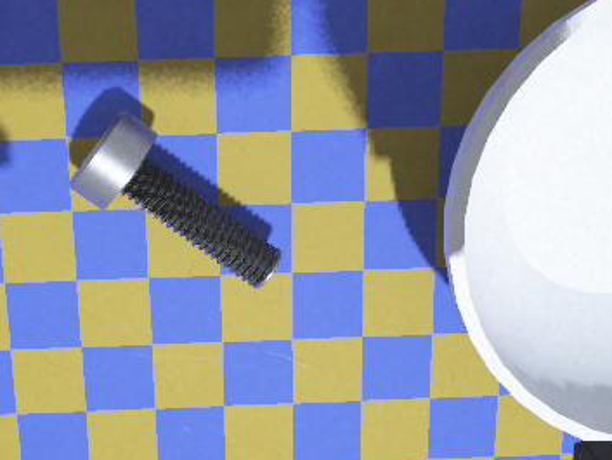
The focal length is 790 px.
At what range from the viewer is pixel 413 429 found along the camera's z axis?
228mm

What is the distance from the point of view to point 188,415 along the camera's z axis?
218 millimetres

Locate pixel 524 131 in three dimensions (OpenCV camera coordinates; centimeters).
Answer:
(5.4, -2.5, 20.4)

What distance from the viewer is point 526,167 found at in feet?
0.678

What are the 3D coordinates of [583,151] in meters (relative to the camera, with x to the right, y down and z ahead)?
(0.069, -0.020, 0.208)

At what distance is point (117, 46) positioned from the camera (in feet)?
0.613

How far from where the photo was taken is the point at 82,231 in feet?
0.652

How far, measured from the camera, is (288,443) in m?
0.224

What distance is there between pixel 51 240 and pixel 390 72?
9.7 cm

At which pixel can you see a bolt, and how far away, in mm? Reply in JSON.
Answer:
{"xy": [170, 200], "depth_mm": 184}

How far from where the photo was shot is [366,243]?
0.692 feet

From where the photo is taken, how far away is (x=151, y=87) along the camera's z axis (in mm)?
191
